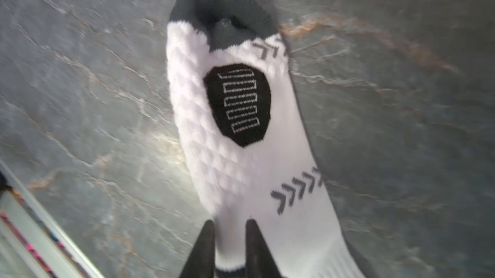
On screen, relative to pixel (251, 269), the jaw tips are higher.
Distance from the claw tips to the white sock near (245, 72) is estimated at 8.7 centimeters.
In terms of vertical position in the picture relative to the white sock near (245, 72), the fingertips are further down.
